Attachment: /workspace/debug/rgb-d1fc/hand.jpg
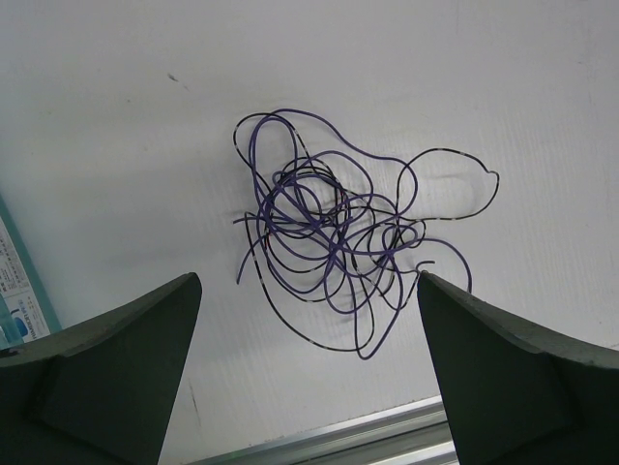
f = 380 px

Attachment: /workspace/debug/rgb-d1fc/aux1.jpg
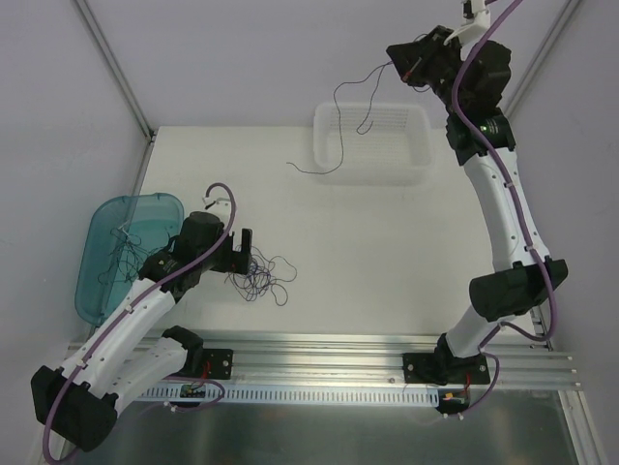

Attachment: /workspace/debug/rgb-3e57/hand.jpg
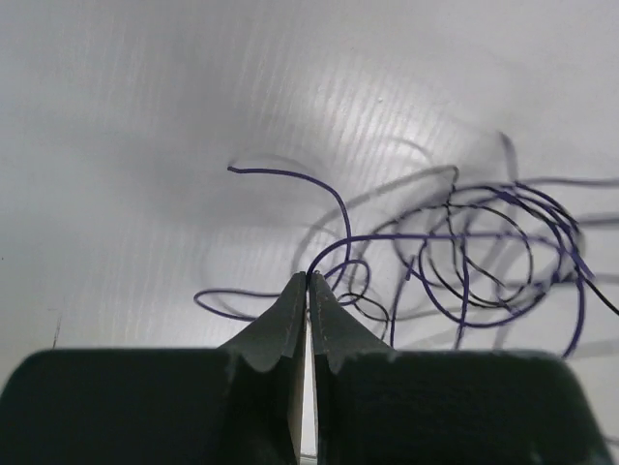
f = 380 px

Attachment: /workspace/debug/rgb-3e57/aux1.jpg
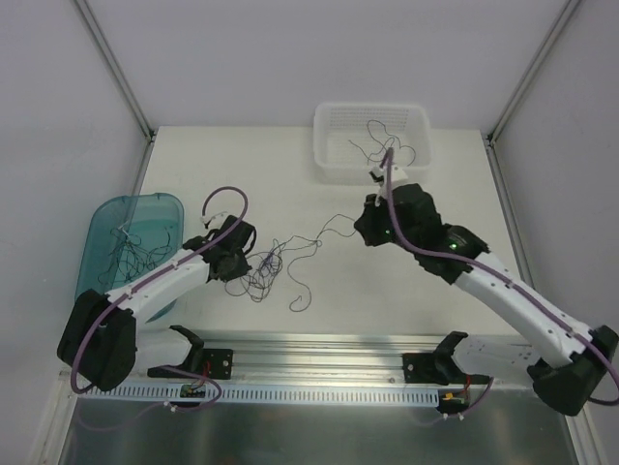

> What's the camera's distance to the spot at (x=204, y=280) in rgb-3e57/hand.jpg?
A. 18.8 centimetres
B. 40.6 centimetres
A
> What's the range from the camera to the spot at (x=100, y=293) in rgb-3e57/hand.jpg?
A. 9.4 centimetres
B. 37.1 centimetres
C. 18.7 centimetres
C
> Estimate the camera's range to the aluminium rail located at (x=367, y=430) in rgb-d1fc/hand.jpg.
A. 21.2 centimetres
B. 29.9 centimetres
B
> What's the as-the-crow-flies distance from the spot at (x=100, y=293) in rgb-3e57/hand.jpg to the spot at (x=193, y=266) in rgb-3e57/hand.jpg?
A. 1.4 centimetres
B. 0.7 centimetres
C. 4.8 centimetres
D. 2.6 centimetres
C
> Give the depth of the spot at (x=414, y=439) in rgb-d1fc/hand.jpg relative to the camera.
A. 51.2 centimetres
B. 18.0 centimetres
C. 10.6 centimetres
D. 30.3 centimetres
D
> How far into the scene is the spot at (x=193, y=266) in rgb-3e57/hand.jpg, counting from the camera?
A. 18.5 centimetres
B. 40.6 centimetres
A
